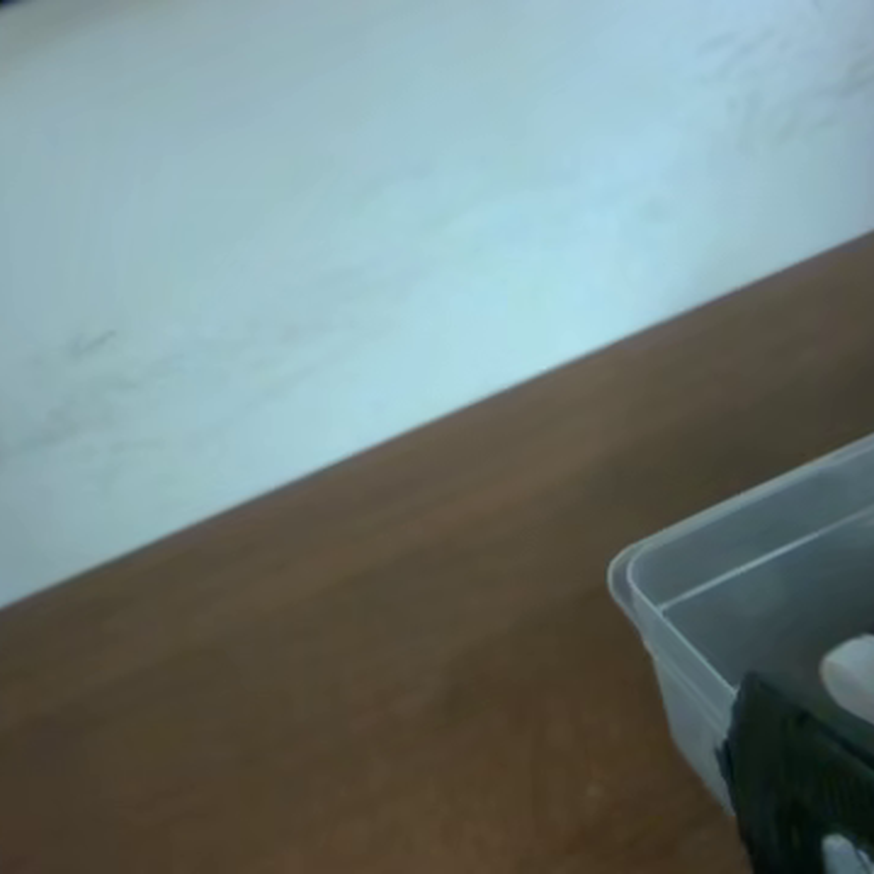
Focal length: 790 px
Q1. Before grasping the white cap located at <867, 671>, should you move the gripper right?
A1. yes

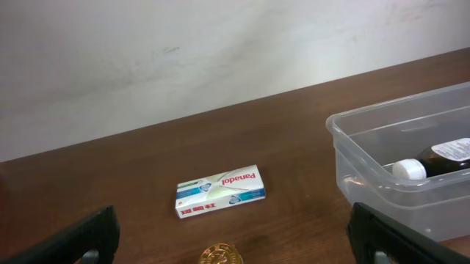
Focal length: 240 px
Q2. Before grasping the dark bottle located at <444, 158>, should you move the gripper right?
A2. yes

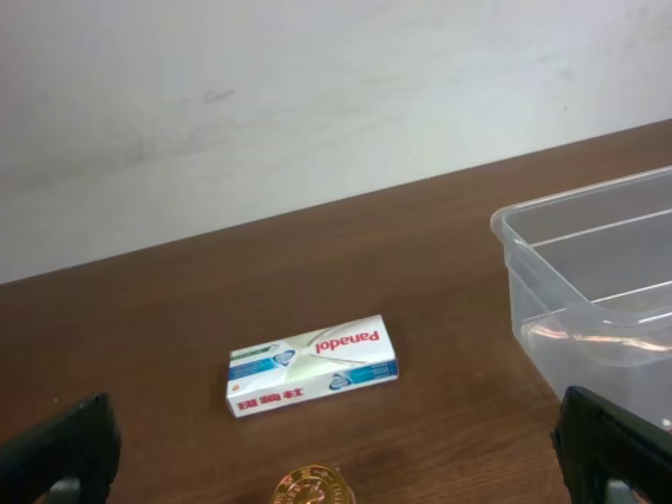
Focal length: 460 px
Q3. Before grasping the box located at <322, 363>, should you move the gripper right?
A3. no

